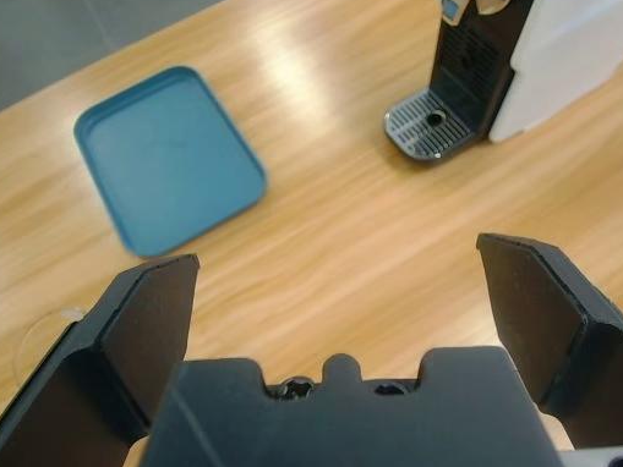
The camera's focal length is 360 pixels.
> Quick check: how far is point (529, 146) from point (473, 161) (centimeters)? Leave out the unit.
6.6
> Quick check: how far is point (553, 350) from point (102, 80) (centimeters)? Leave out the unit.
61.2
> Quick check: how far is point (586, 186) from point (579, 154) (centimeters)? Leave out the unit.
4.1
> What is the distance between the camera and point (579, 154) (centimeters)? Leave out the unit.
38.5
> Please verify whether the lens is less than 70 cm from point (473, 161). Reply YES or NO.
YES
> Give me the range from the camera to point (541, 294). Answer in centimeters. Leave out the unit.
8.5
